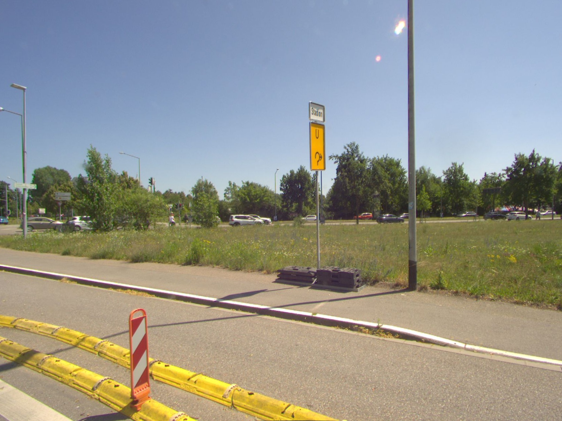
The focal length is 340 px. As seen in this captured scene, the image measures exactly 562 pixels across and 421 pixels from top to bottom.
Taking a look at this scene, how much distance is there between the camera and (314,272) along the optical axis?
707 centimetres

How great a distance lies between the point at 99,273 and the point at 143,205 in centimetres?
1932

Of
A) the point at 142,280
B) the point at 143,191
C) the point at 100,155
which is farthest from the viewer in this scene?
the point at 143,191

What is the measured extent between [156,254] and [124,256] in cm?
136

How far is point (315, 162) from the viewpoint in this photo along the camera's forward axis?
22.6ft

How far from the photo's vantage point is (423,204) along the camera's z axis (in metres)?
48.3

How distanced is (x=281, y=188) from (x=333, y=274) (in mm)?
64009

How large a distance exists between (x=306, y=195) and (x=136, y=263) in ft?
203

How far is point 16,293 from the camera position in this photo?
289 inches

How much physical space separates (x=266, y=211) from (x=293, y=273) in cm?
6772

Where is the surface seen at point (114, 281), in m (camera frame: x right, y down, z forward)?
(-3.76, 1.56, 7.96)

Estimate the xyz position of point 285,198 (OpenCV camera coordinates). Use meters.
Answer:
(1.00, -2.42, 71.45)

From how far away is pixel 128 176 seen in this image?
2891 inches

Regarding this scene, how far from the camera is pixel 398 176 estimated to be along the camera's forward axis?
7186 centimetres

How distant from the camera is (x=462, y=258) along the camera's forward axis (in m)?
9.56

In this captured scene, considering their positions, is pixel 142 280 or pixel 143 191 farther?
pixel 143 191

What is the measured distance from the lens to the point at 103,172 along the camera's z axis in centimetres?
2523

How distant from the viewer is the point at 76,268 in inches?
389

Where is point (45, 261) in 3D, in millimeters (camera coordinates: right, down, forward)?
(-7716, 1605, 11641)

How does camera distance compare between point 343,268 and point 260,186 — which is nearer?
point 343,268

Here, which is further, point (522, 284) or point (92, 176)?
point (92, 176)

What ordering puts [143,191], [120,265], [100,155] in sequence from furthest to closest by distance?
[143,191] > [100,155] > [120,265]

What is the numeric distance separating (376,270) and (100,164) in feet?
78.2
